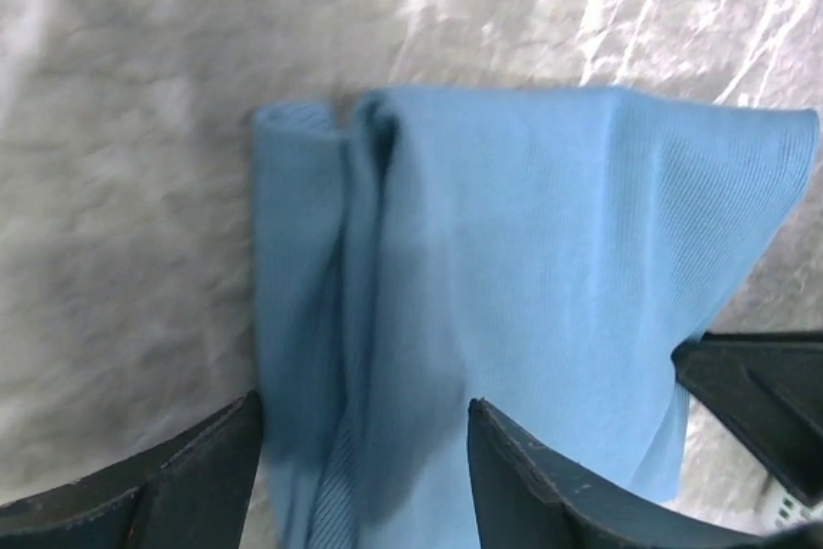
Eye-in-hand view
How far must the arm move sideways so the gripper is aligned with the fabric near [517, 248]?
right by 4.5 cm

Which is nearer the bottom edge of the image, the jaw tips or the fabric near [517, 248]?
the jaw tips

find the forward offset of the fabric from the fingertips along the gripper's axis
4.5 cm

